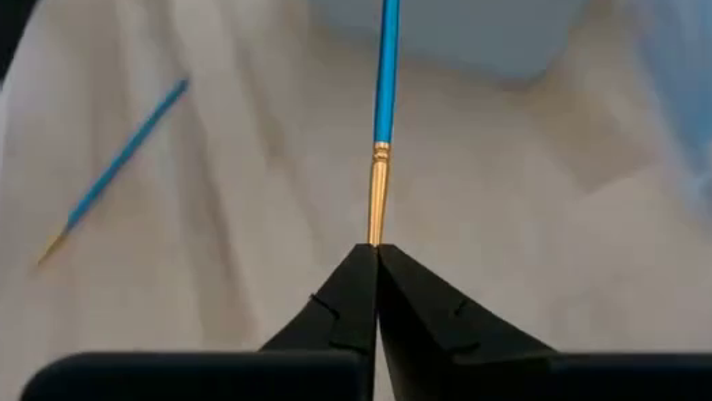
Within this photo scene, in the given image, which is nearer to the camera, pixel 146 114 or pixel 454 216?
pixel 454 216

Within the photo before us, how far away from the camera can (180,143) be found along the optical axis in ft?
0.927

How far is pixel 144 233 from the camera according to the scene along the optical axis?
0.252m

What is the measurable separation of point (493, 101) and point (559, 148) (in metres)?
0.049

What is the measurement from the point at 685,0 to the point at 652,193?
162mm

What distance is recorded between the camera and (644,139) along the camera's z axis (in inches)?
9.99

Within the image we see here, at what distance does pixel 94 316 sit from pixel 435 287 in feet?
0.721

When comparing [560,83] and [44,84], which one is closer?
[560,83]

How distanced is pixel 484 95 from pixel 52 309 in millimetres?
282

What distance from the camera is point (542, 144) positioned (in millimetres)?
258

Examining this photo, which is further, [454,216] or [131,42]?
[131,42]

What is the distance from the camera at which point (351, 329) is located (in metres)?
0.064

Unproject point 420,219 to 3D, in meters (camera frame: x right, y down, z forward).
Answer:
(0.035, 0.010, 0.242)

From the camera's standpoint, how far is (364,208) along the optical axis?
248 millimetres

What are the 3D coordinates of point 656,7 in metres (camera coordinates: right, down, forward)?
(0.203, -0.131, 0.303)

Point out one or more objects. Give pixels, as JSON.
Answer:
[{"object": "thin blue brush", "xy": [389, 49]}]

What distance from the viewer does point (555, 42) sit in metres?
0.253

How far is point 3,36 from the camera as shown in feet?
0.625
